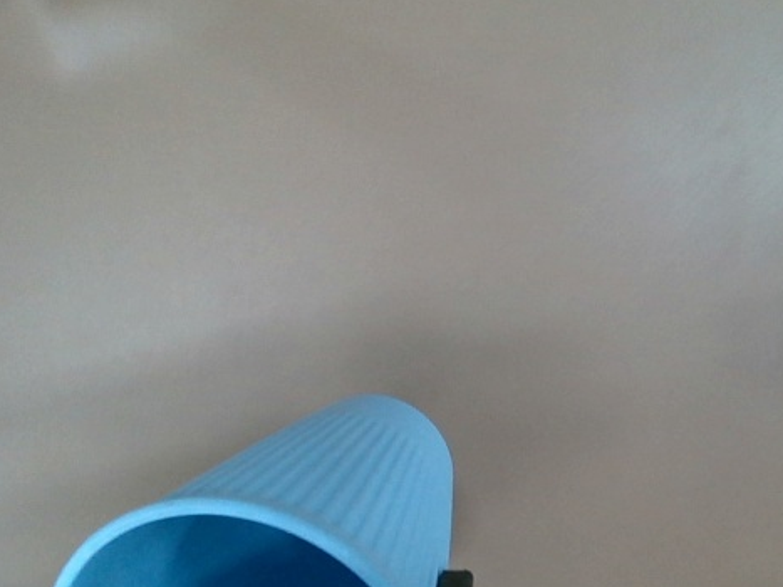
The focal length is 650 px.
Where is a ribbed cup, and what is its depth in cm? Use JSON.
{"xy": [280, 557], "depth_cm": 19.3}
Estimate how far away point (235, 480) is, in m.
0.13
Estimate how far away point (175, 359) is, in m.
0.57
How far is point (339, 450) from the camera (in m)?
0.15
